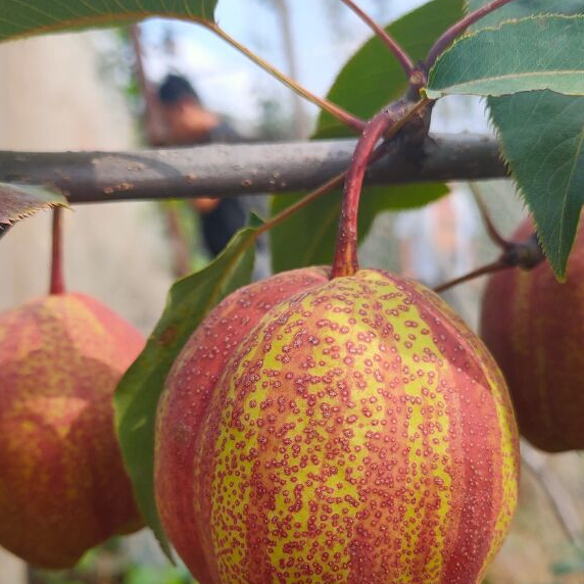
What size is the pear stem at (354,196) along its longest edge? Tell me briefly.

0.036 meters end to end.

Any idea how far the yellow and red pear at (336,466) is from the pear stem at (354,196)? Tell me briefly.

Straight line: 0.062 meters.

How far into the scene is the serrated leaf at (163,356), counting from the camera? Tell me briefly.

About 0.297 meters.

